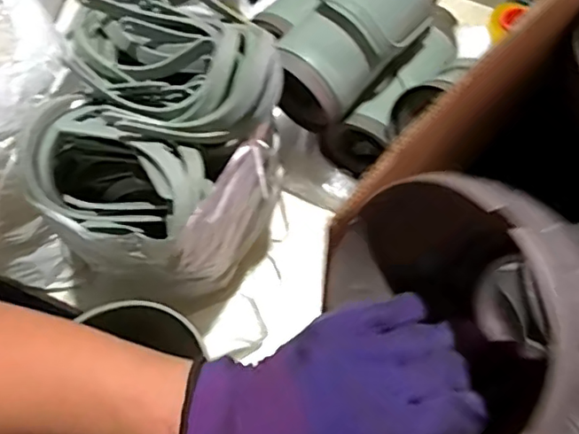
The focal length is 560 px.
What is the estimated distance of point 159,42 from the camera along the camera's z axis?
752mm

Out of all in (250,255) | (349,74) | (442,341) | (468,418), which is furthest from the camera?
(250,255)

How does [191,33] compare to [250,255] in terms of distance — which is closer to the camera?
[191,33]

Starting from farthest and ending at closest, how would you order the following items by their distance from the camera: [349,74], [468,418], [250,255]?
1. [250,255]
2. [349,74]
3. [468,418]

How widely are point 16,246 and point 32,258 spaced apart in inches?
1.44

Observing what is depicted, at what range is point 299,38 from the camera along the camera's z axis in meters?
0.886

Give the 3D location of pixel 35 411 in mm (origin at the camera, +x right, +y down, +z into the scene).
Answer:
(-139, 106, 309)

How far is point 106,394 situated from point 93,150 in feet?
1.672

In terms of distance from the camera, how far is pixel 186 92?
71.7 centimetres

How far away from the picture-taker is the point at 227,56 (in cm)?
68.7

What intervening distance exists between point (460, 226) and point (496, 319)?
6.2cm

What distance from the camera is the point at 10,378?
31.3 centimetres

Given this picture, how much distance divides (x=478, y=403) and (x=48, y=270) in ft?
2.740

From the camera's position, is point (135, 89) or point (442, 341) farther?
point (135, 89)

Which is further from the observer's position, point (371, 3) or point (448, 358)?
point (371, 3)

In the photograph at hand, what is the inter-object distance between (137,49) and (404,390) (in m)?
0.615

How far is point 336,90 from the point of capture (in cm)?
89.7

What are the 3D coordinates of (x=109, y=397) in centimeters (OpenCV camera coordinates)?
(-10.1, 10.1, 31.7)

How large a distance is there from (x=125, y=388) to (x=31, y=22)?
72.1 cm

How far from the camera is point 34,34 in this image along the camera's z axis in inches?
32.31

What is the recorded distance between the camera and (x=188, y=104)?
708mm

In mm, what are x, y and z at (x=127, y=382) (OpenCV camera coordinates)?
(-94, 96, 327)

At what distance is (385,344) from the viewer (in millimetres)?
325
